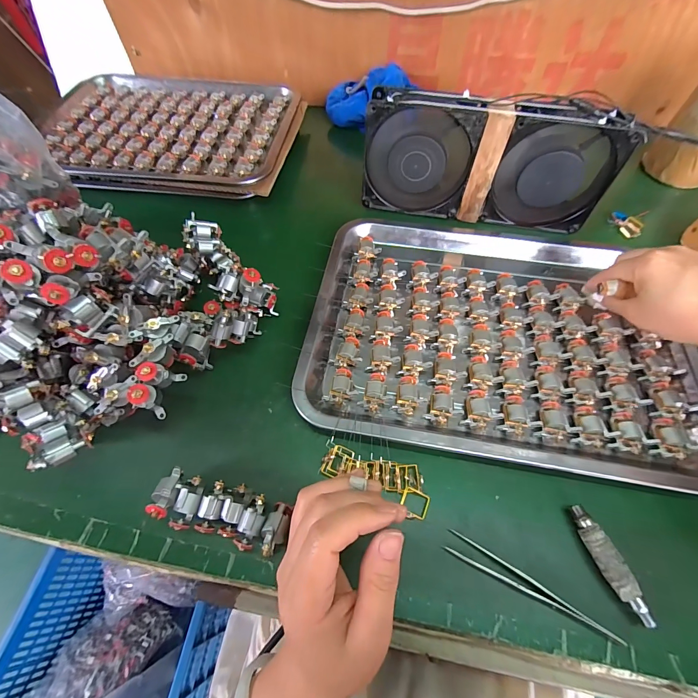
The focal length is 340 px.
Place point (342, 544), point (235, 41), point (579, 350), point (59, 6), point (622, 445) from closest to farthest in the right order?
1. point (342, 544)
2. point (622, 445)
3. point (579, 350)
4. point (235, 41)
5. point (59, 6)

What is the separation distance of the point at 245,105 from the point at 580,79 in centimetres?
49.8

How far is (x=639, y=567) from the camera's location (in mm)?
240

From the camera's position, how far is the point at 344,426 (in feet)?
0.905

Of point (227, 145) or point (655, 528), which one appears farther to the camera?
point (227, 145)

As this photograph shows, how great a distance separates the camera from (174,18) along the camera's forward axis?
526 millimetres

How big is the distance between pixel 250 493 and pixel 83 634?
0.836 m

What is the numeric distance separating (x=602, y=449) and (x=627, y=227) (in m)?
0.296

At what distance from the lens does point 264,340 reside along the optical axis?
13.46 inches

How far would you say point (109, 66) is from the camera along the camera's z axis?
69.3cm

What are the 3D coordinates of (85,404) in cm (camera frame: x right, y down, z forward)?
(-19.4, 4.1, 25.4)

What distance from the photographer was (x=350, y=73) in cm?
54.0

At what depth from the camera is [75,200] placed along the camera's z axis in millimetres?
318

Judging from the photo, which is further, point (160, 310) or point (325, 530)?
point (160, 310)

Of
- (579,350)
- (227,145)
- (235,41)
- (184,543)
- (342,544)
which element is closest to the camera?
(342,544)

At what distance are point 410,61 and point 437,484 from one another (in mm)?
599

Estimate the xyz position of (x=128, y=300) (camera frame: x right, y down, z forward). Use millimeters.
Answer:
(-159, -35, 249)

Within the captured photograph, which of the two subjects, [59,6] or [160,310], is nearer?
[160,310]

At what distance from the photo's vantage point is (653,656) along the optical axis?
211 mm

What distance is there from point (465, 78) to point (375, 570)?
0.657 metres

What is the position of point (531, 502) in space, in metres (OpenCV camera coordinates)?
(0.138, 0.116, 0.261)

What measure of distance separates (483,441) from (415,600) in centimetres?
12.7

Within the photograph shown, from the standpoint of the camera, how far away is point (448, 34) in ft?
1.614
